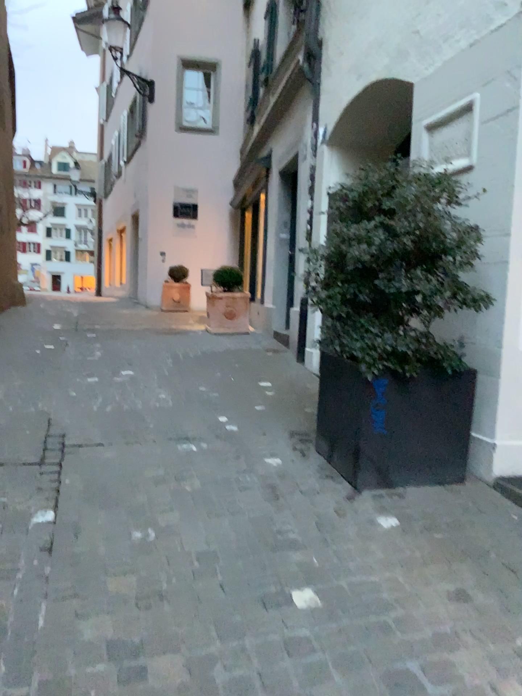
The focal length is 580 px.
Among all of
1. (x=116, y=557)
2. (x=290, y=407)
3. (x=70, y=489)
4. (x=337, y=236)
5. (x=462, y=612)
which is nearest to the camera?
(x=462, y=612)

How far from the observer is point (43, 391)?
417 cm

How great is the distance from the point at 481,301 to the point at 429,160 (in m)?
1.25

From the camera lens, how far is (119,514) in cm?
249

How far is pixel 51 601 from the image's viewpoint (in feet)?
6.24

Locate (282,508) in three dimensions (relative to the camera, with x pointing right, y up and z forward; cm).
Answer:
(10, -75, 259)

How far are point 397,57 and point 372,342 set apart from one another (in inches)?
92.8

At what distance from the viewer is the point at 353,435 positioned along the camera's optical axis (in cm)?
288

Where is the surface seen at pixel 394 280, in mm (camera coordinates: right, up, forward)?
(637, 286, 2734)

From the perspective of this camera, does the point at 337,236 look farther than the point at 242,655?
Yes

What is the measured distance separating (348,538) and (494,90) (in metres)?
2.32

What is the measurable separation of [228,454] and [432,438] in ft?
3.62

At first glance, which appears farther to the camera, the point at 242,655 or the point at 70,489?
the point at 70,489

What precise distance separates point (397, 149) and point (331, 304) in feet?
4.86

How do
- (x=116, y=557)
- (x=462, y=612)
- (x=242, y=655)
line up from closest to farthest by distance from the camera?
(x=242, y=655)
(x=462, y=612)
(x=116, y=557)

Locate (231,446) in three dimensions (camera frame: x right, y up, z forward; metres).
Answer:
(-0.17, -0.61, 3.36)

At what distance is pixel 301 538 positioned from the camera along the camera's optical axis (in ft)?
7.63

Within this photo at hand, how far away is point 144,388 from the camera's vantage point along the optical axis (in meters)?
4.42

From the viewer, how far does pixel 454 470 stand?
2.93 metres

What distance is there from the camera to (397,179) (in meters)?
2.68

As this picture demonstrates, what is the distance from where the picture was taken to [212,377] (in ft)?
15.8

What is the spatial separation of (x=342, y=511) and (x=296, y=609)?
2.42 ft

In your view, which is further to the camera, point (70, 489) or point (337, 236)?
point (337, 236)
